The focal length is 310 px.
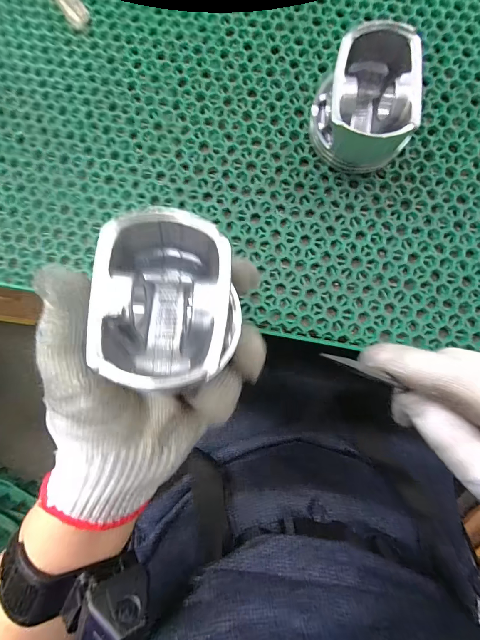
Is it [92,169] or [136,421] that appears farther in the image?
[92,169]

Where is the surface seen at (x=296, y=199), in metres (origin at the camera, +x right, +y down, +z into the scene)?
(0.045, -0.096, 0.245)

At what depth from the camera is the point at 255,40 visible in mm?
257

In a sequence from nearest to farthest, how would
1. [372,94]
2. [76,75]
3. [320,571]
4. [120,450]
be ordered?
[120,450]
[320,571]
[372,94]
[76,75]

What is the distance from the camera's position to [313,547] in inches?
8.84

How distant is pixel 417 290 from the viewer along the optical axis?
0.764 ft

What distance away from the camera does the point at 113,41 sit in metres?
0.262

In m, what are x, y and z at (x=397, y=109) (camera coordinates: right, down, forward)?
(0.106, -0.142, 0.207)

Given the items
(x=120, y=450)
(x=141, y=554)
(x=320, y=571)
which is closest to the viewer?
(x=120, y=450)

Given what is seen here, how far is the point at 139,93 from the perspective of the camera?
0.257 m

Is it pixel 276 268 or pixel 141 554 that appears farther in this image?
pixel 141 554

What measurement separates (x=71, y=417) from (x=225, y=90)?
0.270 metres

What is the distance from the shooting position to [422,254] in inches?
9.24

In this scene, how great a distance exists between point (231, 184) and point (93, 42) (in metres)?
0.174

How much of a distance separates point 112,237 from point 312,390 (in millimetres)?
373

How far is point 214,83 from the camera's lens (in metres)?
0.255

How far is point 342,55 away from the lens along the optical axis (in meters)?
0.203

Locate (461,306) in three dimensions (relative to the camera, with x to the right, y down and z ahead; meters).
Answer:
(0.166, -0.010, 0.230)

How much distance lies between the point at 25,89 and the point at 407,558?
50.4 cm

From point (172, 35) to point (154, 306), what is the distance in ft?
0.837

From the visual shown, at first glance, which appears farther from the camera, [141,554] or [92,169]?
[141,554]

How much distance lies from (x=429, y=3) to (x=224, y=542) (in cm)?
47.8

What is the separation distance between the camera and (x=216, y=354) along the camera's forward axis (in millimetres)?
125
